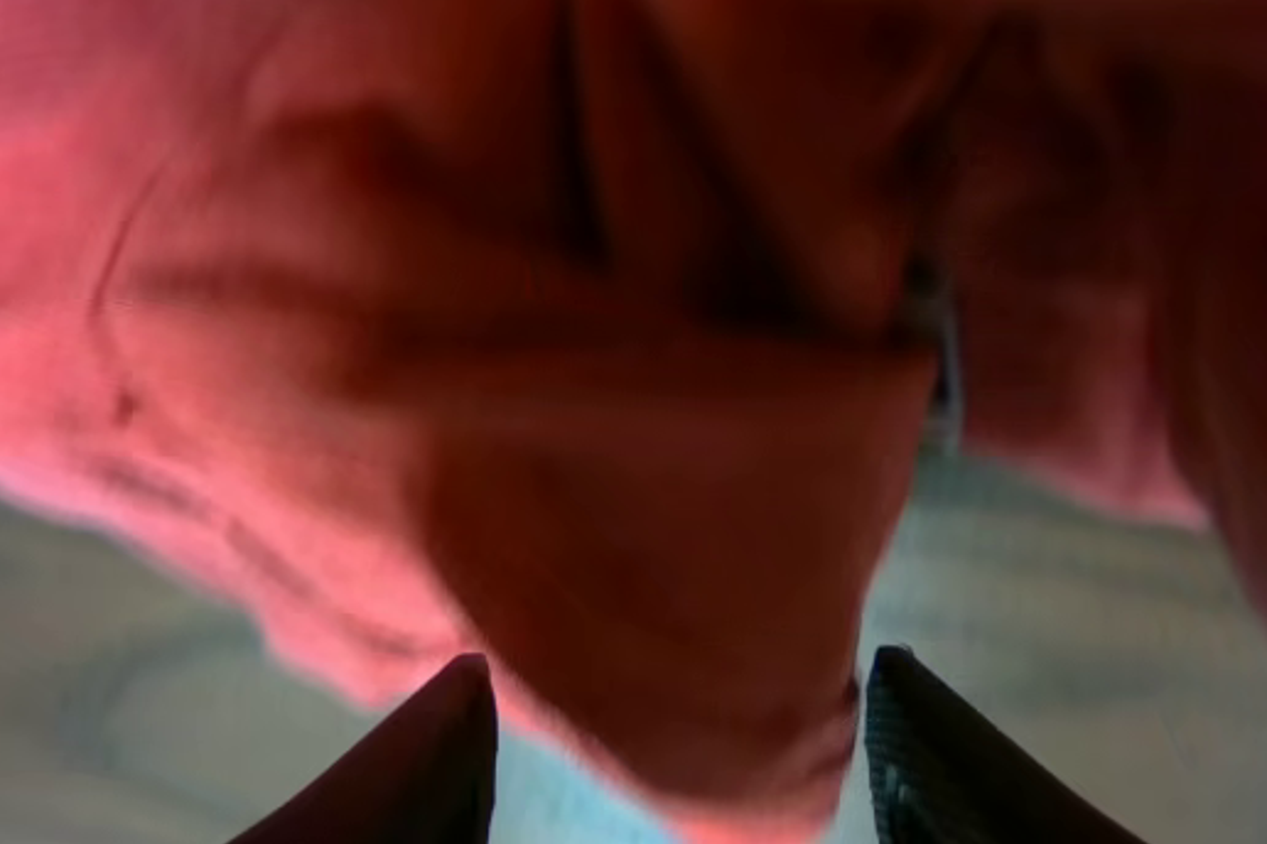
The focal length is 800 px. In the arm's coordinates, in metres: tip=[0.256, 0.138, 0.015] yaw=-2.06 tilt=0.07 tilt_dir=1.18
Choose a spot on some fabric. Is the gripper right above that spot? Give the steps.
Fabric: pixel (401, 271)
Going straight down, the gripper lands at: (690, 562)
Offset right in the image ≈ -0.039 m
Offset up in the image ≈ 0.045 m
Image right, in the arm's axes = (cos(yaw), sin(yaw)) = (cos(-2.06), sin(-2.06)) = (-0.470, -0.883)
Image up, in the arm's axes = (-sin(yaw), cos(yaw)) = (0.883, -0.470)
Move = offset right × image right + offset up × image up = -0.039 × (-0.470, -0.883) + 0.045 × (0.883, -0.470) = (0.058, 0.013) m
Goal = tip + move = (0.256, 0.138) + (0.058, 0.013) = (0.314, 0.151) m
Distance to move = √(0.058² + 0.013²) = 0.059 m
Lined up (within 0.02 m)? 0.059 ≥ 0.02, so no
